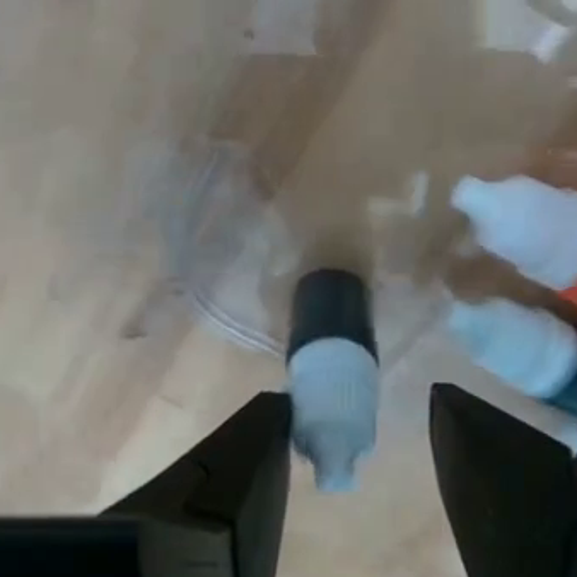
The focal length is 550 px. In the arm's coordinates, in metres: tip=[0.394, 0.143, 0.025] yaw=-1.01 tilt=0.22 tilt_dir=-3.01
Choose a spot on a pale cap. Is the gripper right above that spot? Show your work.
Pale cap: pixel (330, 369)
Spot straight below the gripper: (362, 401)
Gap right in the picture ≈ -0.006 m
Gap up in the picture ≈ 0.011 m
Picture right, in the arm's axes = (cos(yaw), sin(yaw)) = (cos(-1.01), sin(-1.01)) = (0.532, -0.847)
Picture up, in the arm's axes = (-sin(yaw), cos(yaw)) = (0.847, 0.532)
Move = gap right × picture right + gap up × picture up = -0.006 × (0.532, -0.847) + 0.011 × (0.847, 0.532) = (0.006, 0.011) m
Target = tip + move = (0.394, 0.143) + (0.006, 0.011) = (0.400, 0.154) m
Distance to move = √(0.006² + 0.011²) = 0.013 m
Lined up (within 0.02 m)? 0.013 < 0.02, so yes
